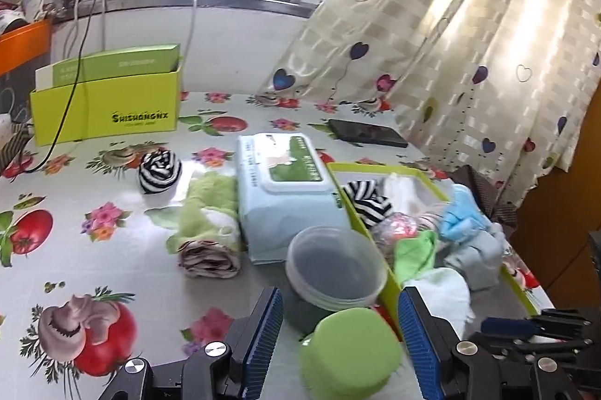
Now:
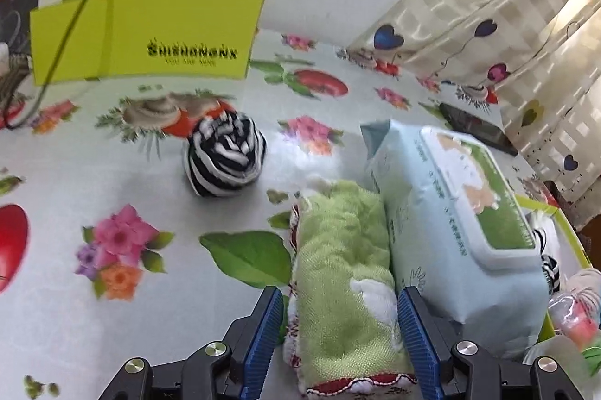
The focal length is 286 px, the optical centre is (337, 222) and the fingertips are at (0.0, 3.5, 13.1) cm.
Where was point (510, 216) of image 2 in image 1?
[301, 167]
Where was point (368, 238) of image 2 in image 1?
[220, 195]
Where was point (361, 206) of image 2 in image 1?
[217, 180]
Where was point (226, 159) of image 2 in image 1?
[157, 173]
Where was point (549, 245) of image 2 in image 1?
[400, 196]
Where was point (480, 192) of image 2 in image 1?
[278, 158]
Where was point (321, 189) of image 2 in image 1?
[199, 176]
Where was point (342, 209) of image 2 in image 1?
[204, 182]
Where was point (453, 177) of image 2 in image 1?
[262, 154]
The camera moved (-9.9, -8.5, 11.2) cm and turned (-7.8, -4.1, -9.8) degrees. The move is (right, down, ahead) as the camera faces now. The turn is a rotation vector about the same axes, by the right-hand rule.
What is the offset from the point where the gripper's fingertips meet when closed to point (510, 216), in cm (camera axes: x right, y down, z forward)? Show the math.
Match in image 1: (301, 167)
Lens distortion: too large to triangulate
Estimated depth ≈ 13.8 cm
Right of the camera ≈ 9.6 cm
Down from the camera ≈ -0.3 cm
Offset = (right, down, depth) - fingertips = (9.6, -0.3, 13.8) - (0.0, 3.5, 13.1) = (9.6, -3.8, 0.7) cm
Between the fingers? no
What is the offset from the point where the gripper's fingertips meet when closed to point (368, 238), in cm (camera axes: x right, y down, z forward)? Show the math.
Match in image 1: (220, 195)
Lens distortion: too large to triangulate
Estimated depth ≈ 14.0 cm
Right of the camera = (x - centre x) * depth / focal length = (368 - 337) * 14.0 / 286 = 1.5 cm
Down from the camera = (y - centre y) * depth / focal length = (238 - 222) * 14.0 / 286 = 0.8 cm
Offset = (right, down, depth) - fingertips = (1.5, 0.8, 14.0) - (0.0, 3.5, 13.1) = (1.5, -2.7, 0.9) cm
Between the fingers? no
